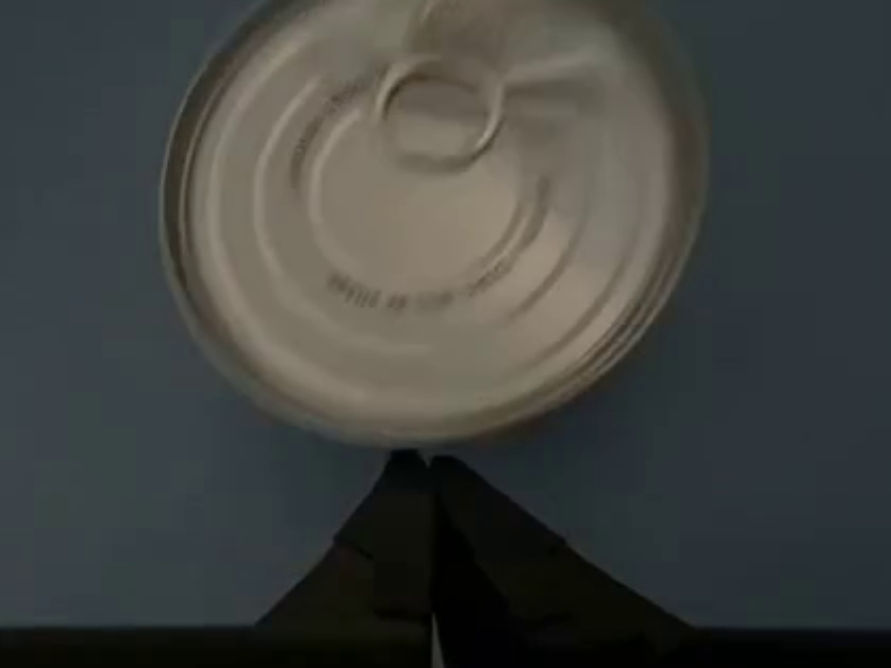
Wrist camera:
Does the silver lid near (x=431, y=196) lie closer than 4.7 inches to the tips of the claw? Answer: yep
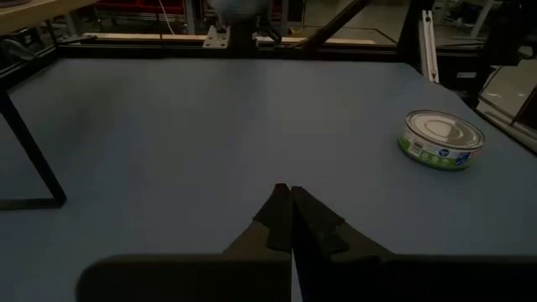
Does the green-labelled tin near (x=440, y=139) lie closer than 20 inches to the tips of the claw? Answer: yep
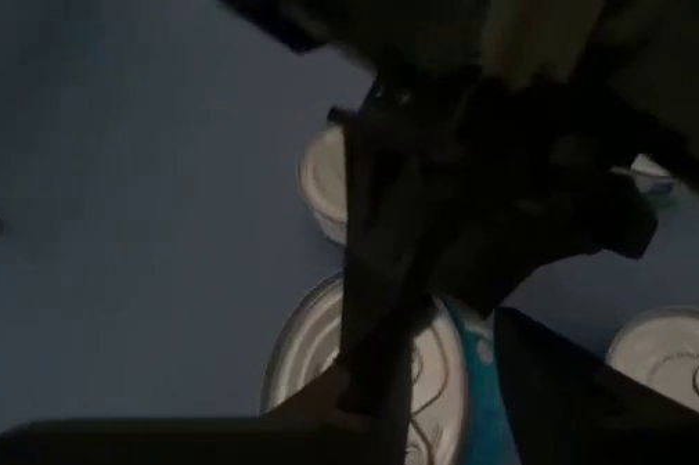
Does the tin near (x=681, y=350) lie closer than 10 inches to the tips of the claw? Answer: yep
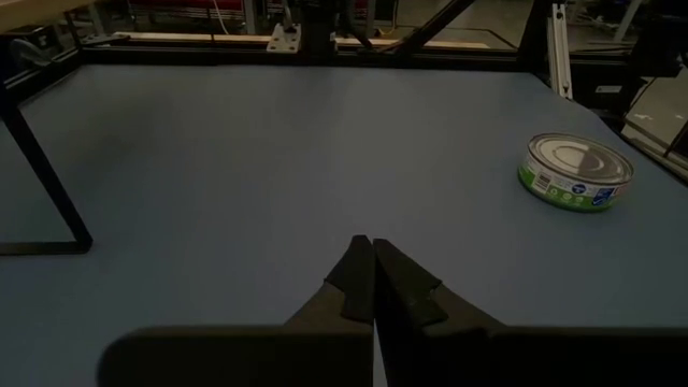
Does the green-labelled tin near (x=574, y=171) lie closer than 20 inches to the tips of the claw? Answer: yep
